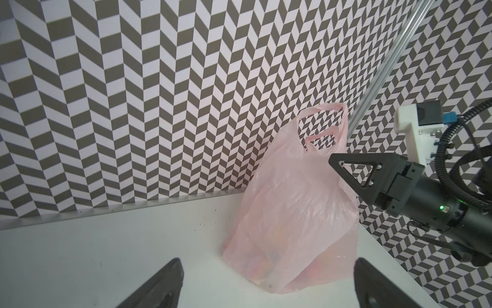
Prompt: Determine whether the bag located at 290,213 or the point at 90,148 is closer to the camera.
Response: The bag located at 290,213, it seems.

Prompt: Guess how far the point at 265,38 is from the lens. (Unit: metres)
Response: The camera is 0.356 m from the point at 265,38.

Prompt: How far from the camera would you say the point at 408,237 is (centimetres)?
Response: Approximately 60.1 cm.

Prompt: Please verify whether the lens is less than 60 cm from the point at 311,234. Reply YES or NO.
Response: YES.

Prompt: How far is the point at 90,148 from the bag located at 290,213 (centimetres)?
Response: The distance is about 38.4 cm.

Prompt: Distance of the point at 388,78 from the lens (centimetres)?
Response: The point at 388,78 sits about 60.8 cm away.

